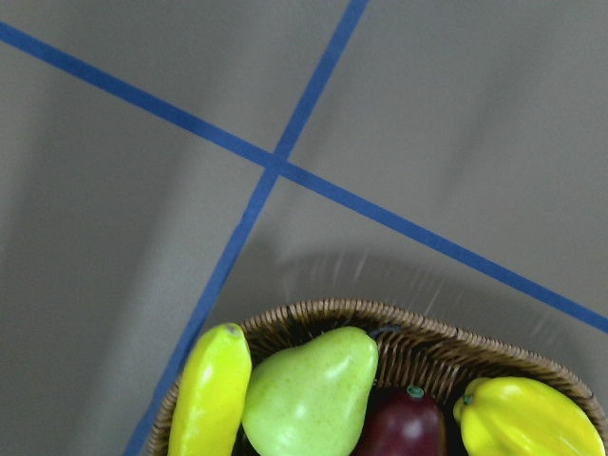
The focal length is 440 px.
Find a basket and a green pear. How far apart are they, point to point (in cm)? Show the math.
Basket: pixel (433, 355), depth ~ 30.0 cm
Green pear: pixel (309, 389), depth ~ 24.0 cm
Difference in the image plane ~ 8.6 cm
Depth difference = 30.0 - 24.0 = 6.0 cm
Straight-line distance = sqrt(difference in the image plane**2 + depth difference**2) = sqrt(8.6**2 + 6.0**2) = 10.5 cm
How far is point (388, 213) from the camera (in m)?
0.292
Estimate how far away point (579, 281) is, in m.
0.314
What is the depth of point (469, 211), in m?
0.297
